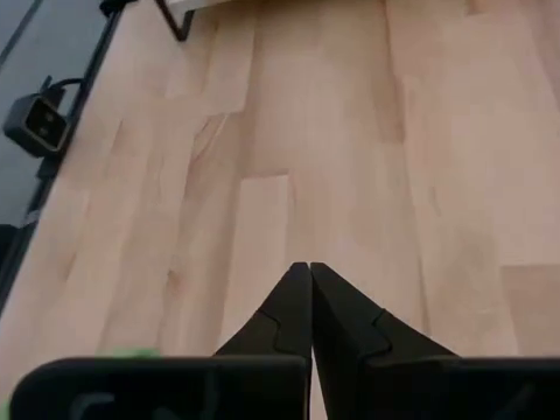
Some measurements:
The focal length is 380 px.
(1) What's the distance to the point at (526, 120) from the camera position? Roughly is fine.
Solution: Estimated at 0.28 m.
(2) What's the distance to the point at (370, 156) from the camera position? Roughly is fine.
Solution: Estimated at 0.30 m.
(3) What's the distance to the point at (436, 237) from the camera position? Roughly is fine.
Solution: Estimated at 0.26 m.
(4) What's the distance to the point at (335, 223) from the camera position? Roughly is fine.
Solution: Estimated at 0.28 m.
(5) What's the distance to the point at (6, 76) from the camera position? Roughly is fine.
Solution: Estimated at 2.08 m.
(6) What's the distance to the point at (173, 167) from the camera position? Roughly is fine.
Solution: Estimated at 0.35 m.
